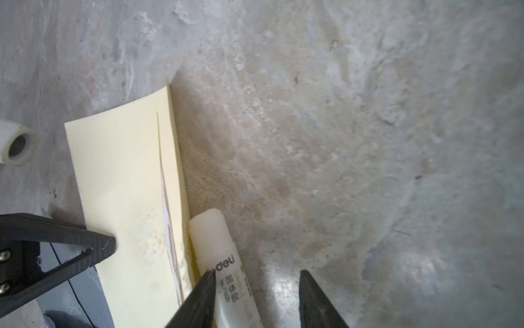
[INFO] pre-approach gripper alignment for the white glue stick: 0.021 meters left and 0.007 meters up
[INFO] fingers to the white glue stick forward along the tool axis: 0.017 meters
